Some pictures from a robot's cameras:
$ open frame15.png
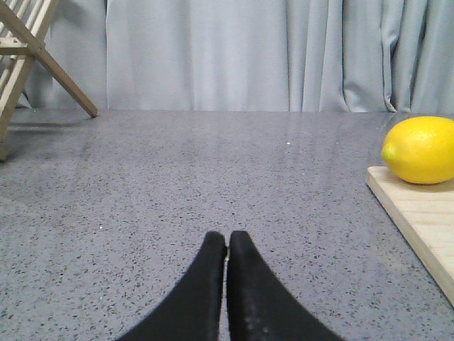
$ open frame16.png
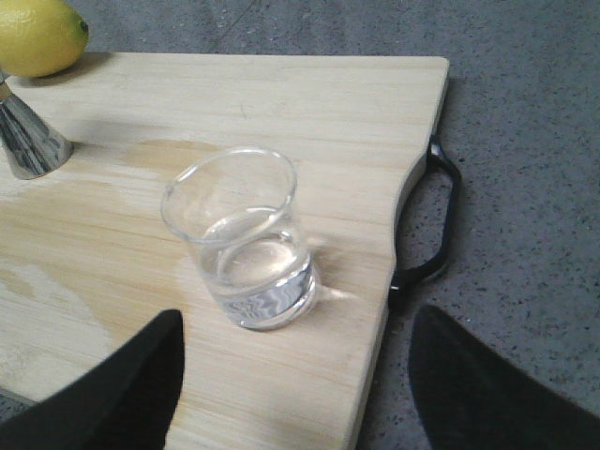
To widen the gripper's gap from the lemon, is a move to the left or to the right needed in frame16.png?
right
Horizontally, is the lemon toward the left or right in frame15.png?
right
